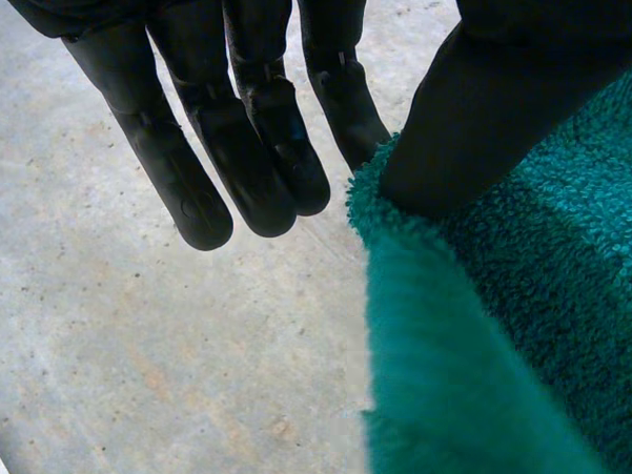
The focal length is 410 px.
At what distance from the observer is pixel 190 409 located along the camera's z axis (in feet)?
1.996

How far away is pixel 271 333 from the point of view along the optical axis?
0.646m

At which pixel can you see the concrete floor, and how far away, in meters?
[104, 339], 0.645 meters

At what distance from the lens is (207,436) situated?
59.5cm

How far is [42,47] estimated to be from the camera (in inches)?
33.83

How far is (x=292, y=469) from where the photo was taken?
580 millimetres

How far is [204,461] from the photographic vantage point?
0.584 m

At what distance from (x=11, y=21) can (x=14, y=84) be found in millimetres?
177

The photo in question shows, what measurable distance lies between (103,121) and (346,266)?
0.546 m

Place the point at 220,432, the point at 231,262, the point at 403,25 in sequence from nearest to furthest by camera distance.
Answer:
the point at 220,432
the point at 231,262
the point at 403,25

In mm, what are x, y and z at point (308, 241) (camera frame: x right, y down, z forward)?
(-13, 7, 700)

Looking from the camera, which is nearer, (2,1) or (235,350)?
(235,350)

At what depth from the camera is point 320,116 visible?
2.576ft

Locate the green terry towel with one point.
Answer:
[534,297]

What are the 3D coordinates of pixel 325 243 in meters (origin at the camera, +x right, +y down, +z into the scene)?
(0.016, 0.011, 0.698)

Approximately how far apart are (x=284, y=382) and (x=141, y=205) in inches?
15.47

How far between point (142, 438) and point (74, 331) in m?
0.203

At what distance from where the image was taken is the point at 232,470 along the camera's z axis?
58.0 centimetres

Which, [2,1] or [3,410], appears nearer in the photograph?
[3,410]
